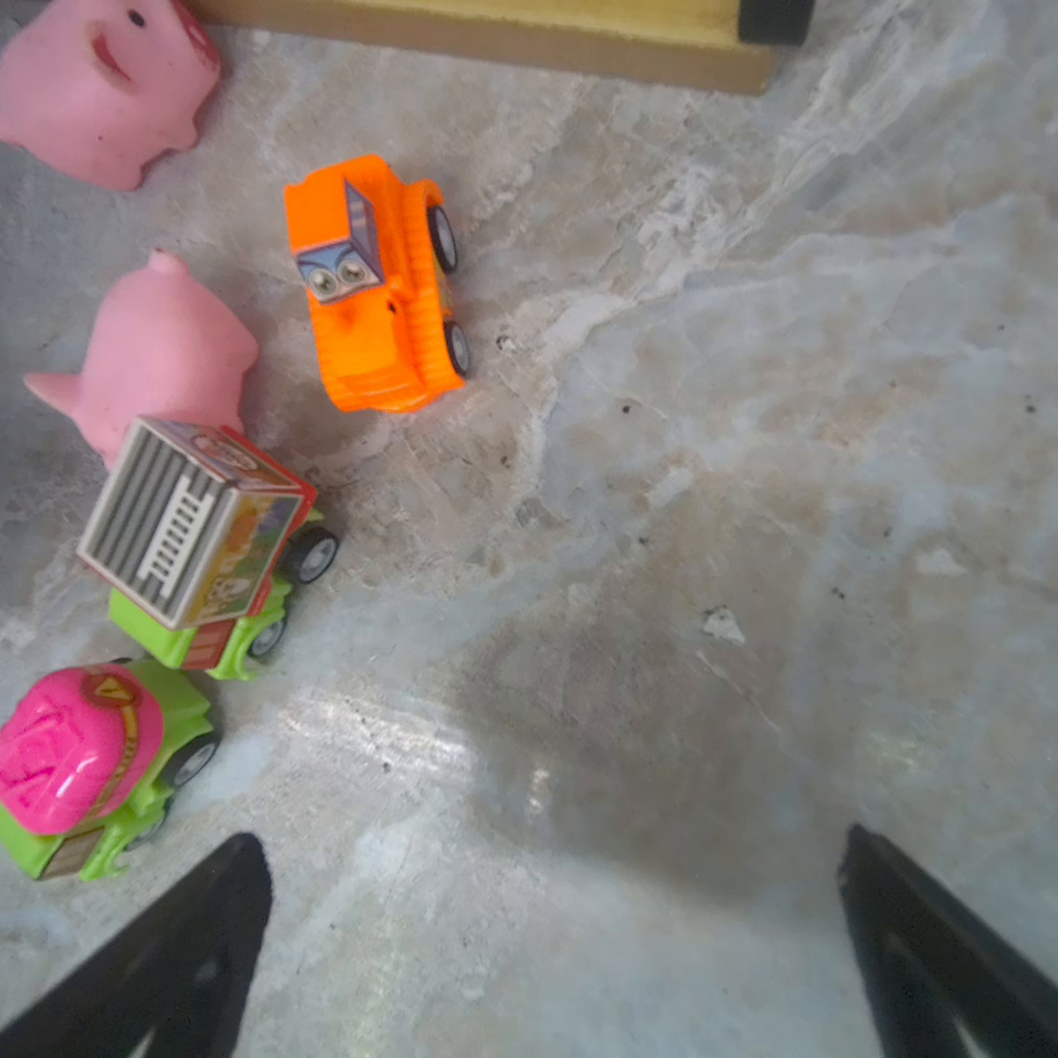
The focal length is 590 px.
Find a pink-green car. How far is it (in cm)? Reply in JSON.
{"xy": [110, 736], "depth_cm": 12.0}
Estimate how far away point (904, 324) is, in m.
0.117
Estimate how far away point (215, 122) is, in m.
0.148
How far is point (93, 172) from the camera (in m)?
0.142
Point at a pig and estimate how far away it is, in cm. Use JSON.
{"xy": [110, 68], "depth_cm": 12.8}
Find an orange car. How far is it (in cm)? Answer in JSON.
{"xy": [375, 248], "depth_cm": 11.2}
